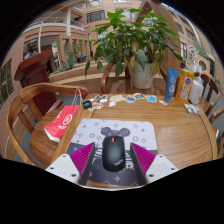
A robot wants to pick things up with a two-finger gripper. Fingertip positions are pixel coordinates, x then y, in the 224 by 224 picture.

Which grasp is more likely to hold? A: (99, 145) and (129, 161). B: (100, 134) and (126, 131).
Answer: A

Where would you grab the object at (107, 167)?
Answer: [[98, 154], [129, 152]]

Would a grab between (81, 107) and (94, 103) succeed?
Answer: Yes

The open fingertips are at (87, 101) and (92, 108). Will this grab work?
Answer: Yes

